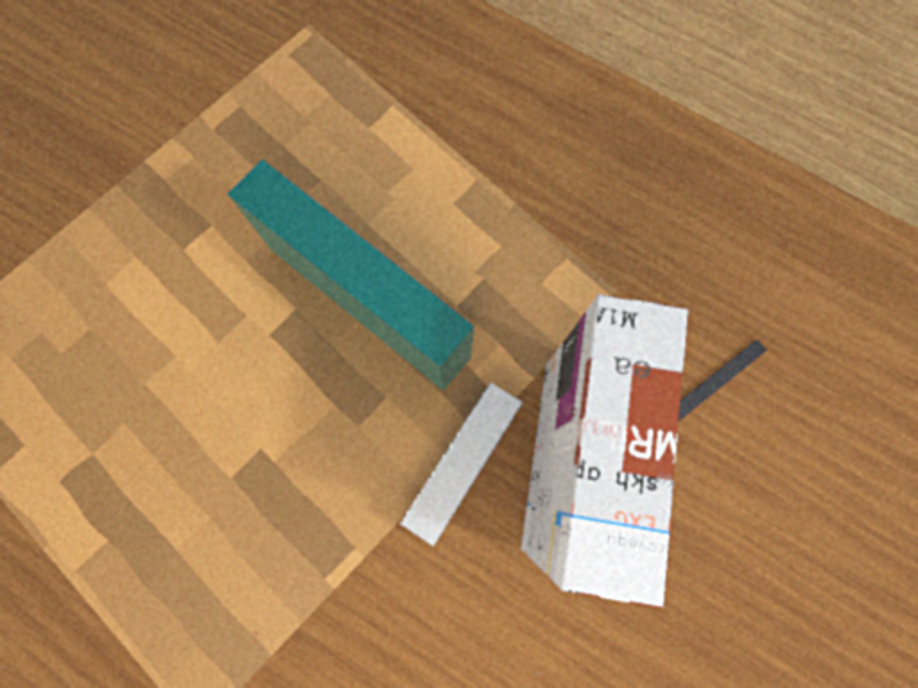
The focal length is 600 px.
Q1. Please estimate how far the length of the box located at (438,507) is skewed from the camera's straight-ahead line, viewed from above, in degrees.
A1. Approximately 32 degrees.

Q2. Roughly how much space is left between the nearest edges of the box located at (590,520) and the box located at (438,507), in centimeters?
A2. Approximately 1.6 centimeters.

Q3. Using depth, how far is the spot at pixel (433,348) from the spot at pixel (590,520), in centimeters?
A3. Approximately 13.9 centimeters.

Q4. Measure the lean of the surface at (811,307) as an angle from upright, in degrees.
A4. Approximately 90 degrees.

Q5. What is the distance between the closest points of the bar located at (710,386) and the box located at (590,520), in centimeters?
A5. Approximately 4.4 centimeters.

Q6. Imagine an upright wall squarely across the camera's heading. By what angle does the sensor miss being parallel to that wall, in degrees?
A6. Approximately 77 degrees.

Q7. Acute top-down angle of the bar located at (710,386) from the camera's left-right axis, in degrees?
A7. Approximately 37 degrees.

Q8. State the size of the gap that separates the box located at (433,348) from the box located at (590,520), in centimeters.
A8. Approximately 5.6 centimeters.

